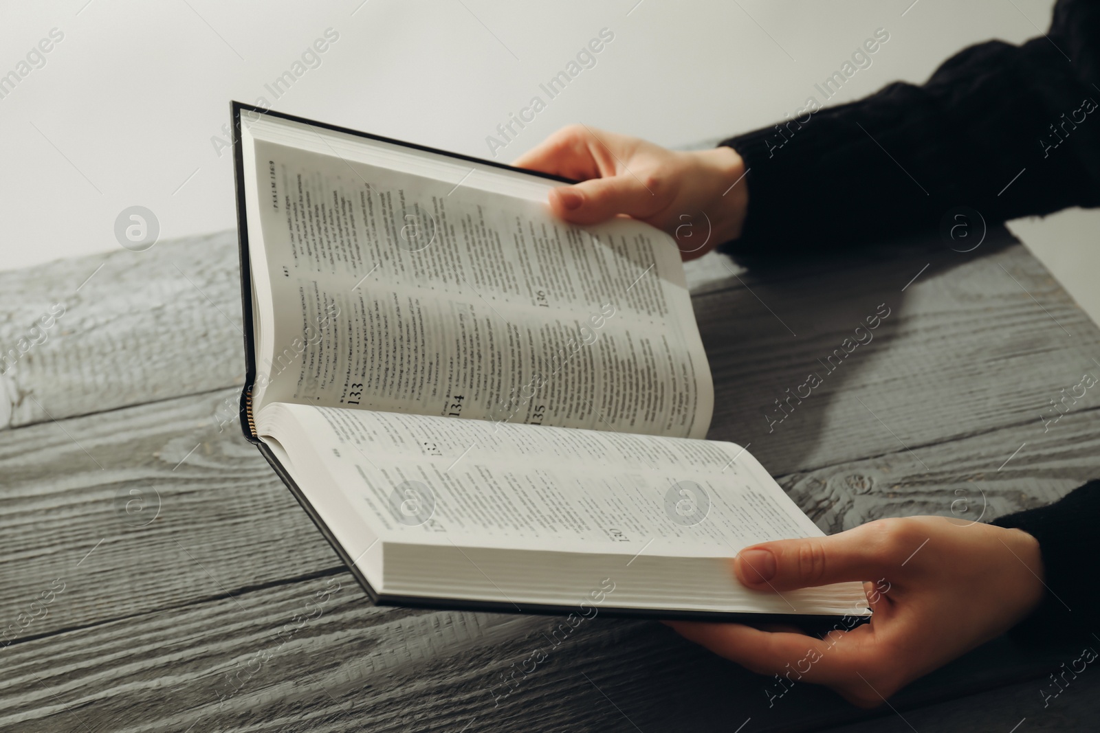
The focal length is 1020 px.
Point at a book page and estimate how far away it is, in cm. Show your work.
Position in the image: (536, 483)
Edge pixels: (258, 426), (813, 523)
Size in pixels = sqrt((813 - 258)^2 + (523 - 426)^2) = 563 px
Actual size: about 19.8 cm
Depth = focal length * actual size / size in pixels = 1020 * 19.8 / 563 = 35.9 cm
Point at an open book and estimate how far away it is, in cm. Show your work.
Position in the image: (487, 388)
Edge pixels: (236, 181), (866, 612)
Size in pixels = sqrt((866 - 236)^2 + (612 - 181)^2) = 763 px
Actual size: about 29.2 cm
Depth = focal length * actual size / size in pixels = 1020 * 29.2 / 763 = 39.0 cm
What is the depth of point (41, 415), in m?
0.444
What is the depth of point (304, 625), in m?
0.384
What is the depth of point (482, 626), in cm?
39.1
